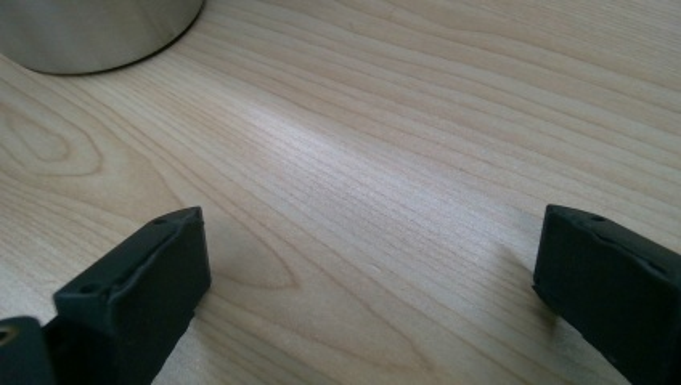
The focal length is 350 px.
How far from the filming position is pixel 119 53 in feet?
0.415

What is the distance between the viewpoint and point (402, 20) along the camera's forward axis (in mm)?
146

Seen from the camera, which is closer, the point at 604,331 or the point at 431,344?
the point at 604,331

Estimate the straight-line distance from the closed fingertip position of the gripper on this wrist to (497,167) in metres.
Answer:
0.044

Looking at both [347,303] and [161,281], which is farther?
[347,303]

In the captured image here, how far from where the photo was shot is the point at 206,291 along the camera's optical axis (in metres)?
0.091

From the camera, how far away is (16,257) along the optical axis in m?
0.098

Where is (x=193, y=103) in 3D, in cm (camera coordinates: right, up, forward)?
(-5.2, 3.2, 12.5)

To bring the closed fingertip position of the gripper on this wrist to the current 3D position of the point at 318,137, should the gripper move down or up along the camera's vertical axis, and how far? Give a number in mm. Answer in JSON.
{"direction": "up", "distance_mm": 25}

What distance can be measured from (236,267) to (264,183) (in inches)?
1.06

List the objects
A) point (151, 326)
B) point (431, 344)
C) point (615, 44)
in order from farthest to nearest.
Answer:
point (615, 44), point (431, 344), point (151, 326)

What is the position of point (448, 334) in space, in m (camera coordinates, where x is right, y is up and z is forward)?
(0.028, -0.037, 0.090)

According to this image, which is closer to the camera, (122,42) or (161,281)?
(161,281)

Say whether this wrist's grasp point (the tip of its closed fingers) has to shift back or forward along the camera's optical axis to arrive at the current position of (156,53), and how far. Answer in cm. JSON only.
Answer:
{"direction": "forward", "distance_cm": 2.4}

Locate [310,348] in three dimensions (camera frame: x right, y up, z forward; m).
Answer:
(-0.007, -0.040, 0.088)

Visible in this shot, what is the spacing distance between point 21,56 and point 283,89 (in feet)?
0.308

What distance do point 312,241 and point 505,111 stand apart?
0.082 metres

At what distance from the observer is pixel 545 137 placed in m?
0.118

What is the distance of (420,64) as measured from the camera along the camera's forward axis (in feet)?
0.439

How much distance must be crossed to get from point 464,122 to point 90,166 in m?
0.125

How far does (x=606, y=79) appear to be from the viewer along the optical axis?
0.428 feet

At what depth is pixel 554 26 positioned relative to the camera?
0.144 meters

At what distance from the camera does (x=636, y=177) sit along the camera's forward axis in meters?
0.111

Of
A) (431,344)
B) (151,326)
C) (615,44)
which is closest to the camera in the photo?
(151,326)

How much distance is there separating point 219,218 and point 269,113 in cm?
4.2

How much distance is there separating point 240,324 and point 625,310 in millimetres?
83

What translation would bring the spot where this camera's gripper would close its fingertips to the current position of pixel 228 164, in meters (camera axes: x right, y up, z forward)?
(-0.045, 0.016, 0.000)
